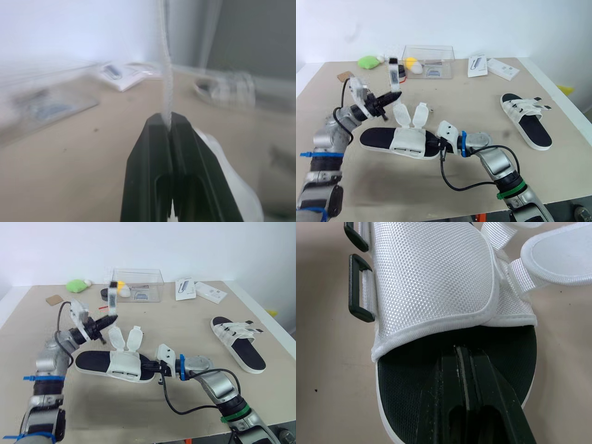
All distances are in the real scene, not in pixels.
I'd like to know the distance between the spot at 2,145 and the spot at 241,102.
~0.496 metres

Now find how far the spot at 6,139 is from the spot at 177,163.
~0.327 metres

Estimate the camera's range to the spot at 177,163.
~0.063 metres

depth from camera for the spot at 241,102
~0.454 metres

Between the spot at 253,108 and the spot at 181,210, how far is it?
~0.449 metres

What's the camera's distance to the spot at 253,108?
~0.441 metres

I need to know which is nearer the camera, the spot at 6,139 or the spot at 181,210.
the spot at 181,210

